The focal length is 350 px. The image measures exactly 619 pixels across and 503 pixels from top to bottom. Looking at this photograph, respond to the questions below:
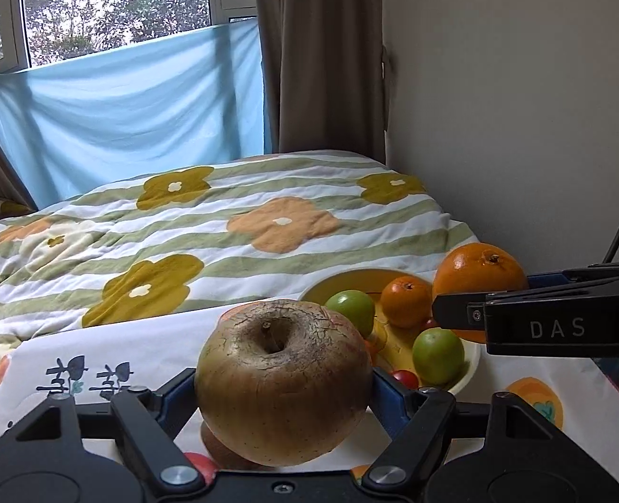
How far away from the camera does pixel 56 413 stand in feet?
0.23

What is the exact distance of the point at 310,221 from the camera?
95.9 centimetres

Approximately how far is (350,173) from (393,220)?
1.180 ft

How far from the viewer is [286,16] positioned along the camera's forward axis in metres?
1.18

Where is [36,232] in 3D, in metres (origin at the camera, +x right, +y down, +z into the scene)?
(-0.910, -0.094, 0.929)

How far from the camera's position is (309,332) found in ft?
0.41

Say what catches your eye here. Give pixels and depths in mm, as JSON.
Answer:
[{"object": "apple", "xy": [283, 382], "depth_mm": 107}]

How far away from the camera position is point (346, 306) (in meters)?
0.35

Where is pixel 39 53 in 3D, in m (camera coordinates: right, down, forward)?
(-1.170, -0.951, 1.049)

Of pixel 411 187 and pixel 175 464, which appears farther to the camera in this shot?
pixel 411 187

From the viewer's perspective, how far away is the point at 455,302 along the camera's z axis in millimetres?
156

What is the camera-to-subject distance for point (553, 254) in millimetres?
797

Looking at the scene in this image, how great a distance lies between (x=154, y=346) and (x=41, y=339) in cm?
18.6

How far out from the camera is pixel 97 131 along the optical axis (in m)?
1.33

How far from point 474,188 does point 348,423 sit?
1137mm

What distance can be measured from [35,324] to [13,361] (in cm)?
41.4

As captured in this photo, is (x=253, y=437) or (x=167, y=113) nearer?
(x=253, y=437)

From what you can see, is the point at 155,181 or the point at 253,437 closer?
the point at 253,437
